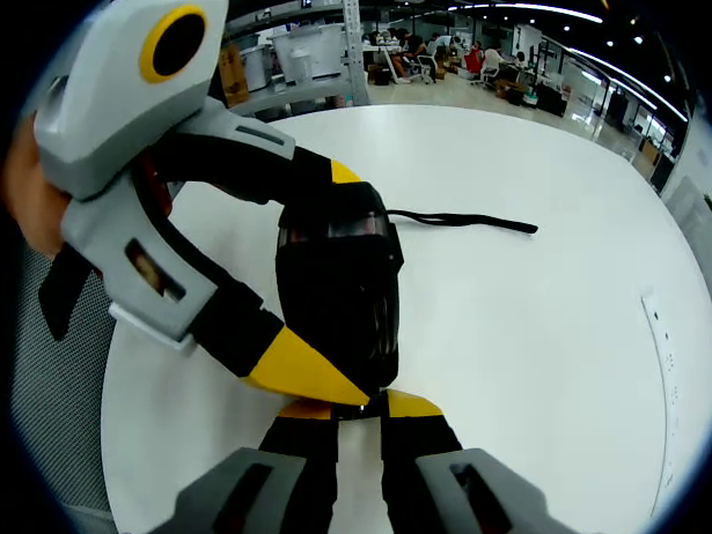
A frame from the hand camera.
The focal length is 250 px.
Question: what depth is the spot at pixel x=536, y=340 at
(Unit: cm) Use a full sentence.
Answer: The range from the camera to the spot at pixel x=536, y=340 is 12.5 centimeters.

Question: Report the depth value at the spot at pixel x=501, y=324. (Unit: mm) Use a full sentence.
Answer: From where the picture was taken, the spot at pixel x=501, y=324 is about 136 millimeters away.

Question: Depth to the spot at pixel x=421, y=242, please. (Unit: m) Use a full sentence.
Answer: The z-distance from the camera to the spot at pixel x=421, y=242 is 0.182 meters.

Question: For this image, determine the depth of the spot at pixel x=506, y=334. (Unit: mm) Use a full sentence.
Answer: The spot at pixel x=506, y=334 has a depth from the camera of 131 millimeters.

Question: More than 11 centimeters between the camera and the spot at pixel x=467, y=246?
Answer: Yes

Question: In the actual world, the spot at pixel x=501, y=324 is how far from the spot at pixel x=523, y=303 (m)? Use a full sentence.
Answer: From the spot at pixel x=501, y=324 to the spot at pixel x=523, y=303 it is 0.027 meters.

